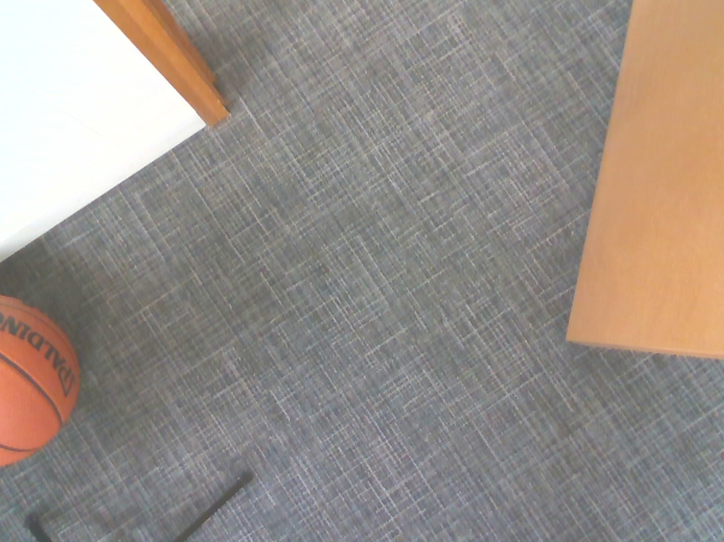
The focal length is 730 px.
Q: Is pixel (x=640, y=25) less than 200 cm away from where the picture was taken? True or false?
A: true
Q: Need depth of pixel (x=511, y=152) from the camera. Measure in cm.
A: 107.3
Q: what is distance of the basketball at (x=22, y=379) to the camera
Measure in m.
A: 0.915
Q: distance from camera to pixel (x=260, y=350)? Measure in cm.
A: 106.9
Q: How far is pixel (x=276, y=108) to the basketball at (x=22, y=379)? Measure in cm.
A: 50.9
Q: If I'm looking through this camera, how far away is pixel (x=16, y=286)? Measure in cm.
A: 109.0
